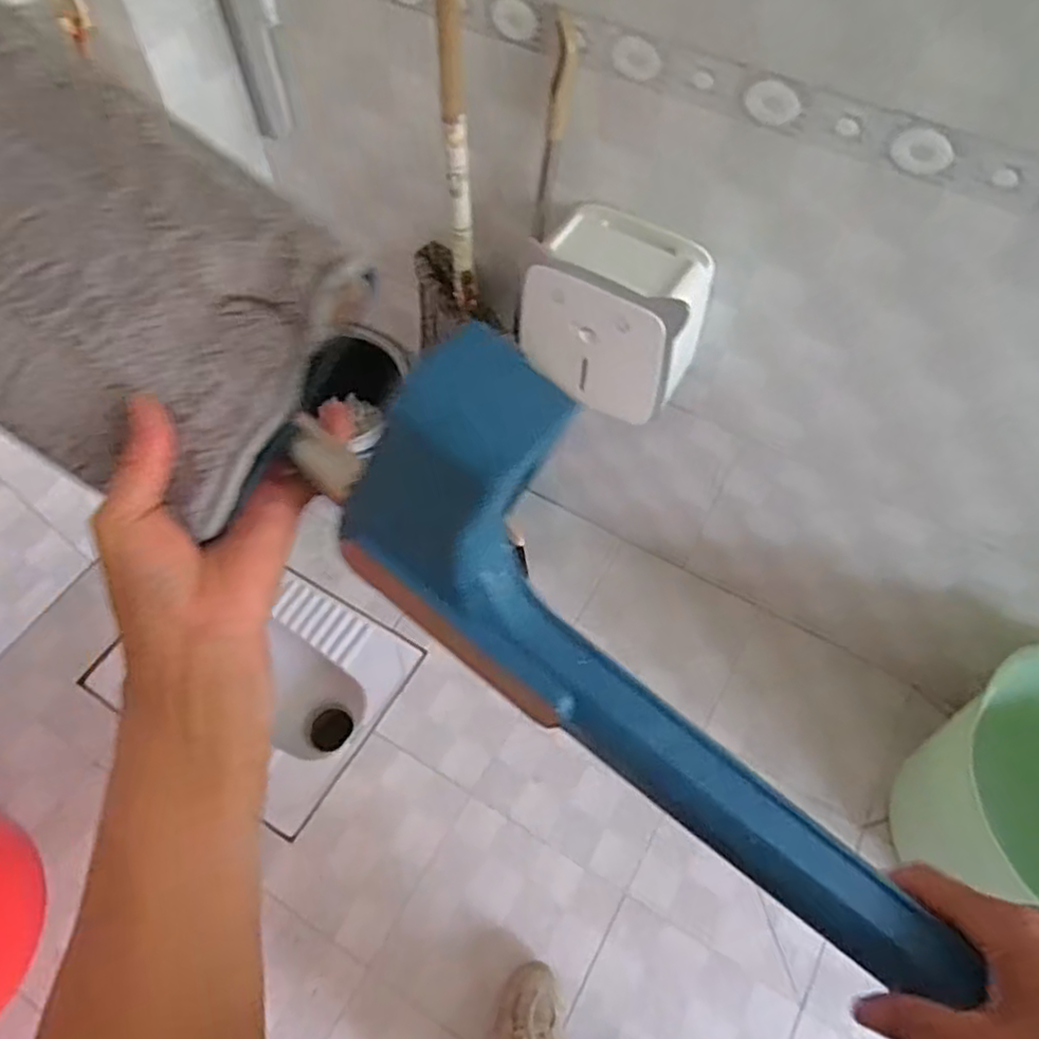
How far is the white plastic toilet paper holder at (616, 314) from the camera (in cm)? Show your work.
Edges: (520, 265), (700, 338)
Actual size ≈ 25.8 cm
Size in the image = sqrt((700 - 520)^2 + (338 - 265)^2) = 194 px
Focal length ≈ 740 px
Distance = focal length * actual size / size in the image = 740 * 25.8 / 194 = 98.4 cm
